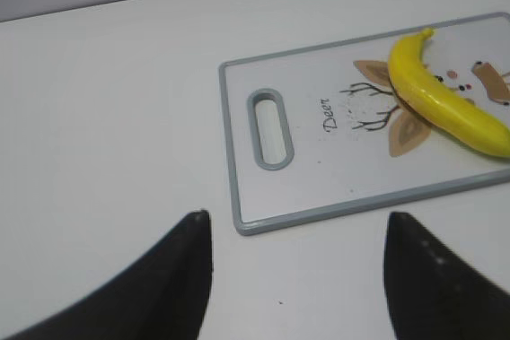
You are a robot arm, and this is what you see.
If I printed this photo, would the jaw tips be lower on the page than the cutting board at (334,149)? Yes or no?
Yes.
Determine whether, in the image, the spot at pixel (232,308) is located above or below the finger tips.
In the image, the spot at pixel (232,308) is below the finger tips.
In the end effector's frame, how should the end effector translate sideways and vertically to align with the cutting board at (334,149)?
Shift 4.0 centimeters to the right and 10.5 centimeters down.
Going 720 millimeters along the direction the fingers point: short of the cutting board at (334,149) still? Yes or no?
no
